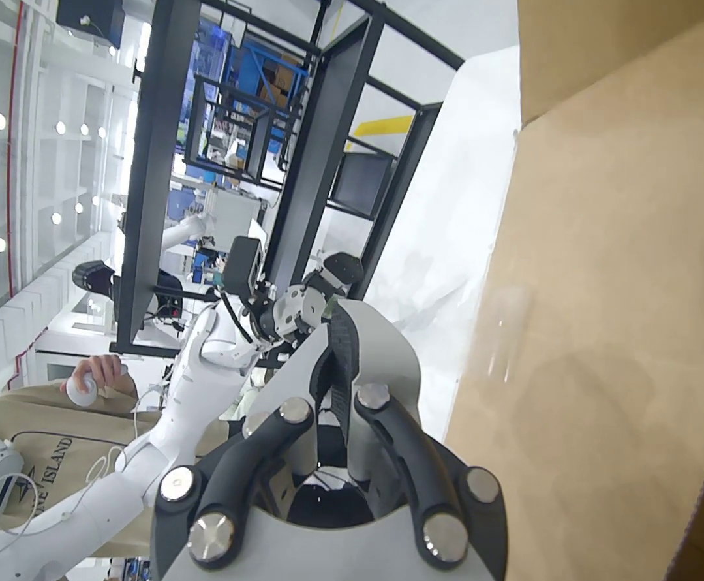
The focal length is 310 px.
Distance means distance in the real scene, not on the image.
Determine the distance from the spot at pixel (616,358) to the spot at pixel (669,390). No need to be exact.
roughly 0.02 meters
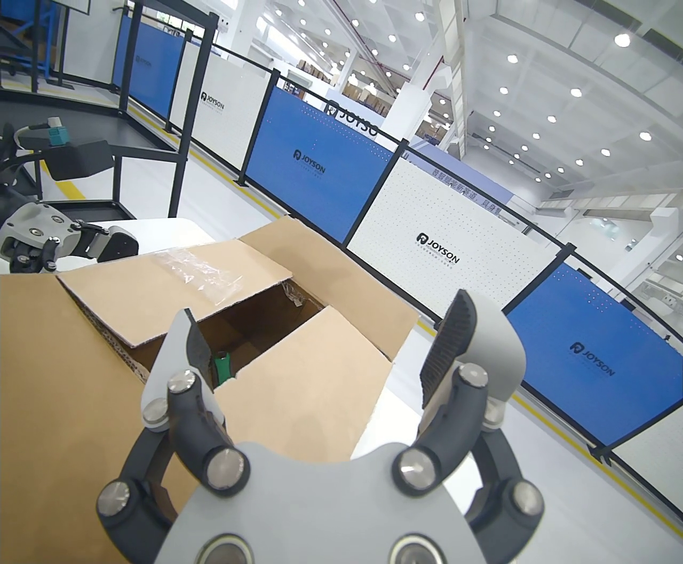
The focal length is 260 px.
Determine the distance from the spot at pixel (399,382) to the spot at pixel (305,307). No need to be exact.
roughly 1.44 meters
